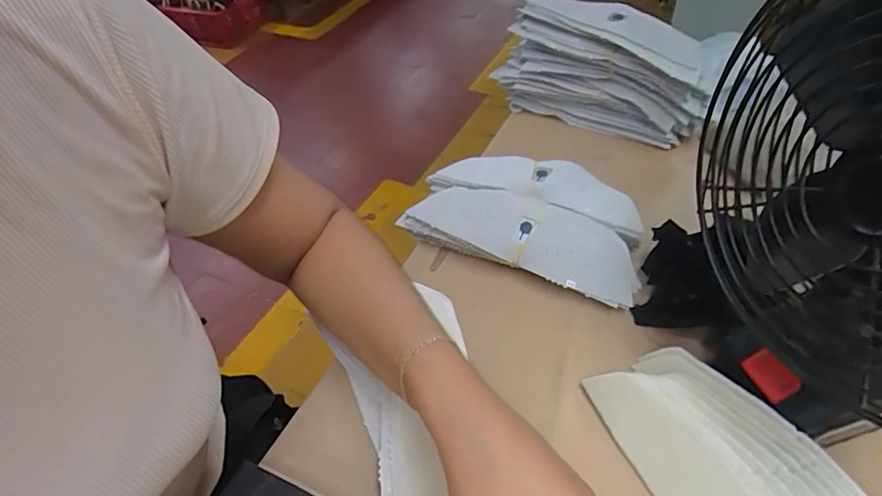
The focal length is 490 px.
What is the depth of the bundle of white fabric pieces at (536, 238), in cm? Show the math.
Opposite edges: (410, 206), (639, 289)
True size ~ 23.0 cm
Apparent size = sqrt((639 - 410)**2 + (289 - 206)**2) = 244 px
Depth = focal length * true size / apparent size = 490 * 23.0 / 244 = 46.2 cm
